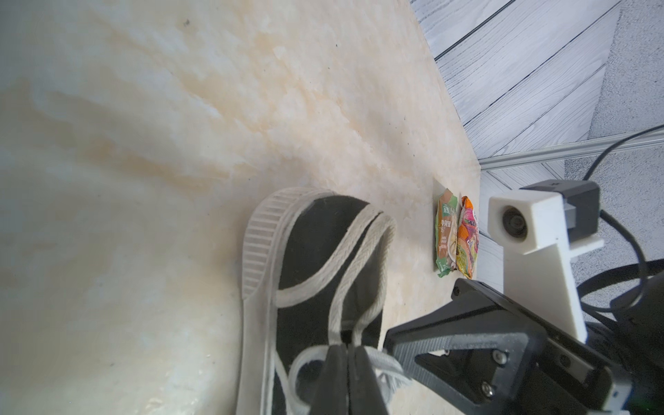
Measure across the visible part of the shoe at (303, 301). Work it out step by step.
Actual size: about 8.0 cm
Edge pixels: (242, 301), (384, 301)
Size in pixels = 384 - 242 = 142 px
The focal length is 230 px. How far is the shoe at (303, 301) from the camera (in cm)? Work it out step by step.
Distance from the camera = focal length * actual size / size in pixels = 230 * 8.0 / 142 = 13.0 cm
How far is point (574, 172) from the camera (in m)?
0.639
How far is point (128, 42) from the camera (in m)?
0.108
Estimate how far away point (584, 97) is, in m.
0.498
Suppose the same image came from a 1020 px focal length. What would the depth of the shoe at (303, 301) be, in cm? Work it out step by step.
Distance from the camera = focal length * actual size / size in pixels = 1020 * 8.0 / 142 = 57.5 cm
